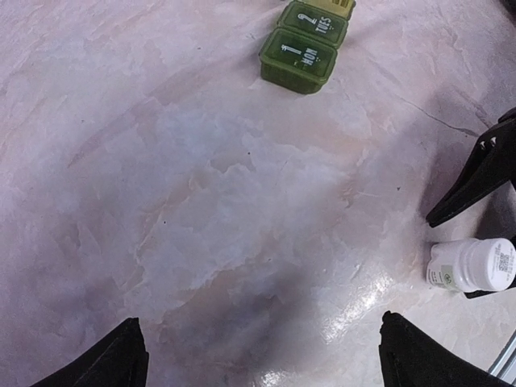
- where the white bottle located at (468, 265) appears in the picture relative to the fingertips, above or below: Above.
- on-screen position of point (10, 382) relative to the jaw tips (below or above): Below.
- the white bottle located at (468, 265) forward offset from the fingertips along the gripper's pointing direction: 19 mm.
